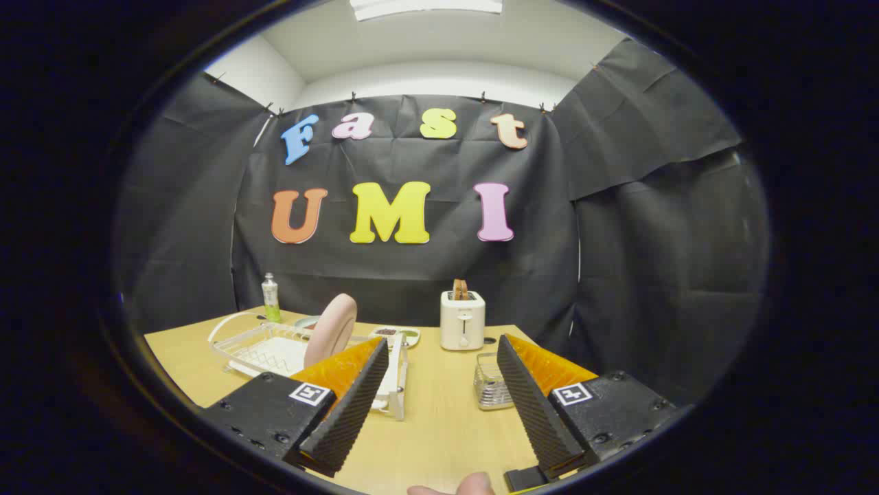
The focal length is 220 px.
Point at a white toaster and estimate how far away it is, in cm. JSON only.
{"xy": [462, 313], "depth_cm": 55.7}
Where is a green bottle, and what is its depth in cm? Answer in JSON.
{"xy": [270, 287], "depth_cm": 55.7}
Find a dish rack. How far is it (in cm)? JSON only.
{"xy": [489, 386], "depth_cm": 27.6}
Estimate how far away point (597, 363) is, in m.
0.641
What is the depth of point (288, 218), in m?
0.832
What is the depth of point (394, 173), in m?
0.919
